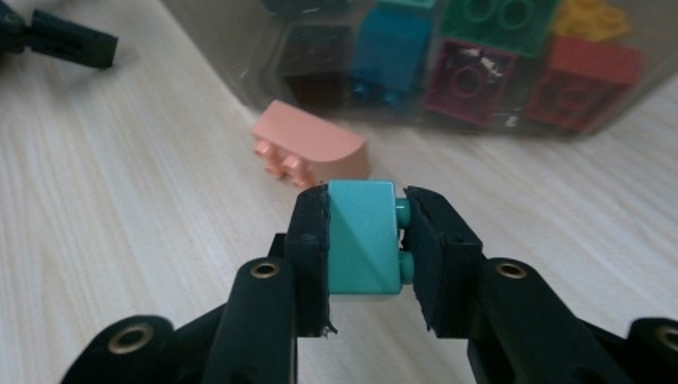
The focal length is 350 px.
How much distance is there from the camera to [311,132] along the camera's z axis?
147 millimetres

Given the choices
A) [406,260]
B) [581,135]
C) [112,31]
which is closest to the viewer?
[406,260]

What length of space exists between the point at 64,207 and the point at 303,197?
16.2 cm

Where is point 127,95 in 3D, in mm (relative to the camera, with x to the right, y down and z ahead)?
(-131, -60, 214)

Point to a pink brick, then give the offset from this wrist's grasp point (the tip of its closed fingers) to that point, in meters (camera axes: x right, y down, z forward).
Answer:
(311,152), offset (-0.020, -0.022, 0.030)

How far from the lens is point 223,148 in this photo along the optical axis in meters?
0.188

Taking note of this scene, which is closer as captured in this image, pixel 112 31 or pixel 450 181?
pixel 450 181

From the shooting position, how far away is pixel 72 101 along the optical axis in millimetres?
218

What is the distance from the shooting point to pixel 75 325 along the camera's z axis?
0.509ft

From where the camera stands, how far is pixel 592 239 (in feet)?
0.474

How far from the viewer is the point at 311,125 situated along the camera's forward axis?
0.485 feet

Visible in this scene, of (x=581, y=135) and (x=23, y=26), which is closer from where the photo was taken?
(x=581, y=135)

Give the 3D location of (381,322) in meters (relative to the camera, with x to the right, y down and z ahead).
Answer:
(0.017, 0.053, 0.140)

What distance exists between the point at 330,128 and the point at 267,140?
2.7 cm

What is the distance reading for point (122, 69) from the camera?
0.225m

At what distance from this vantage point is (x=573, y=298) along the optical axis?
13.6 centimetres

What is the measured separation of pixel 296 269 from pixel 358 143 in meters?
0.078
